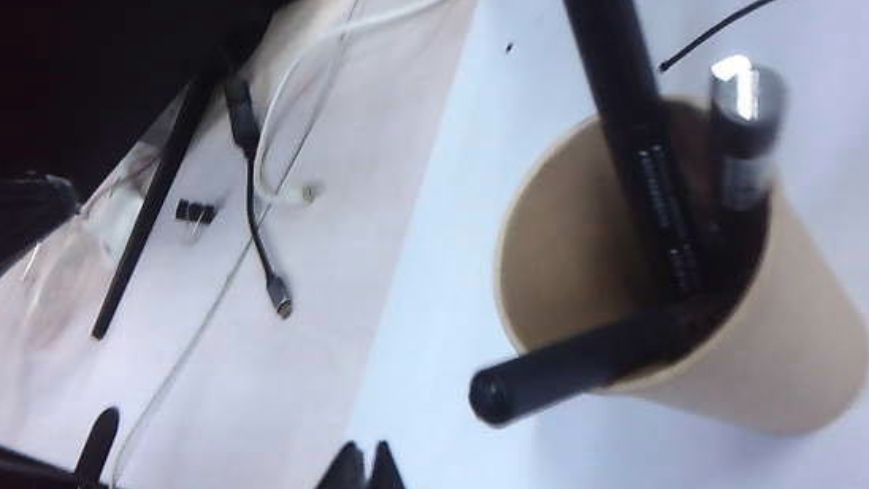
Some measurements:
You're trying to reach the grey-glinting pen at (747, 118). Move left or right? right
how much do i slide the jaws over and up or down so they're lined up on the black marker at (631, 94)
No need to be exact. right: 5 cm, up: 1 cm
I'm aiming for the cup at (787, 332): left or right from here? right
How much further along its pointing direction must the tool tip go to reach the level of the grey-glinting pen at (747, 118)? No need to be exact. 5 cm
how much further forward from the gripper tips to the cup at (787, 332)
No need to be exact. 6 cm
